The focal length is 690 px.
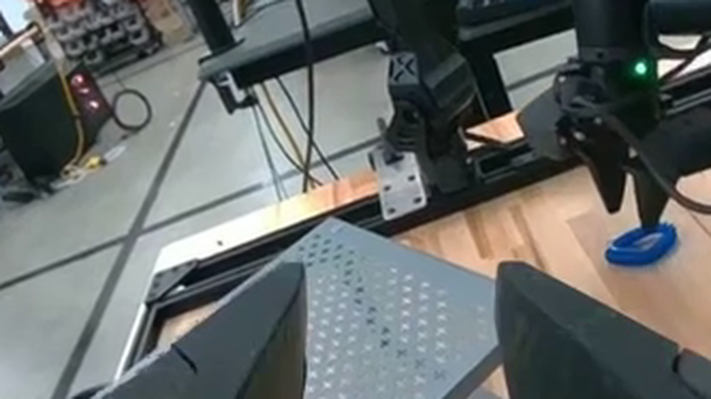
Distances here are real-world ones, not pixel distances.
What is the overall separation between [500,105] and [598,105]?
1.951 feet

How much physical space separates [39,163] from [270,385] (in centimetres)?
459.3

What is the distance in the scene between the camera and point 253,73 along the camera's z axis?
1132 millimetres

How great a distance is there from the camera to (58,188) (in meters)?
4.229

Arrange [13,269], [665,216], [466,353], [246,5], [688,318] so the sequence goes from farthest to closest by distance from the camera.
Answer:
[13,269], [246,5], [665,216], [688,318], [466,353]

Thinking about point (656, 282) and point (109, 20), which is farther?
point (109, 20)

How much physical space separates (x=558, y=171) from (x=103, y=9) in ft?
17.123

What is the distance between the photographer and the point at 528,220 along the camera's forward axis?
679mm

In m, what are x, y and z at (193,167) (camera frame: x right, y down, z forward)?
(-0.855, -0.172, 3.621)

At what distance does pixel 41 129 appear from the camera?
13.893 ft

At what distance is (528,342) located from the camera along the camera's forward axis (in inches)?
3.68

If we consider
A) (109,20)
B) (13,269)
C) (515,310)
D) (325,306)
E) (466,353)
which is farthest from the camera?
(109,20)

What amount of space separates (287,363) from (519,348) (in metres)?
0.033

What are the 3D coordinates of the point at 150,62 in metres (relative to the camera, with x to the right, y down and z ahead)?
(-1.675, -1.119, 5.567)

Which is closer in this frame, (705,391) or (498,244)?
(705,391)

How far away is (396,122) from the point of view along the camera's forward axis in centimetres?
71.1

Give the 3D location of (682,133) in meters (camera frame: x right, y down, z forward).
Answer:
(0.223, -0.046, 0.475)

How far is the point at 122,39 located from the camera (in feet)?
17.620

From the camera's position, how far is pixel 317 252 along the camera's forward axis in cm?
50.8

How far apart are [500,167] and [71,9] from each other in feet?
17.060

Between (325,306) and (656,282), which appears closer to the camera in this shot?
(325,306)

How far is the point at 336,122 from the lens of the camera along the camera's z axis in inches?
123.89

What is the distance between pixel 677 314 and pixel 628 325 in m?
0.479
